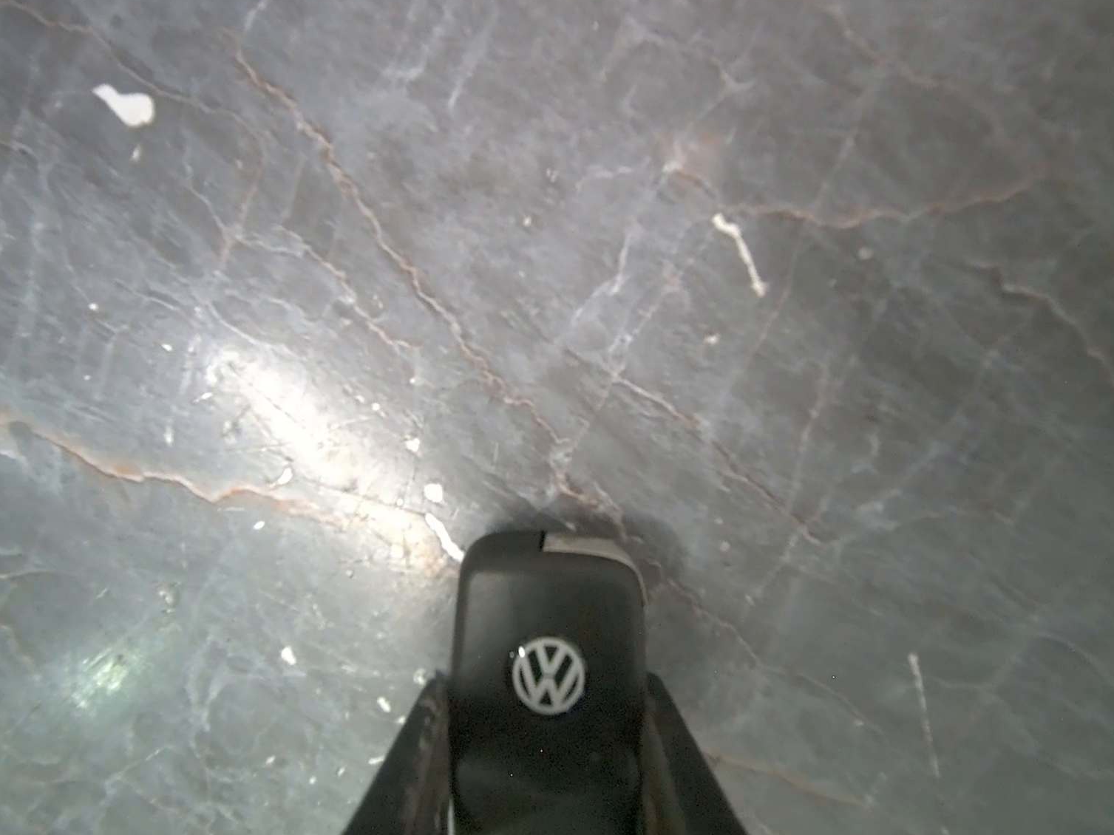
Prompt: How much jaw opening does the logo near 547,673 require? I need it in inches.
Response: 0.5 in

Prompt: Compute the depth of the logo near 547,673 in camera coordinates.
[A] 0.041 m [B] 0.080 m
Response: [B]

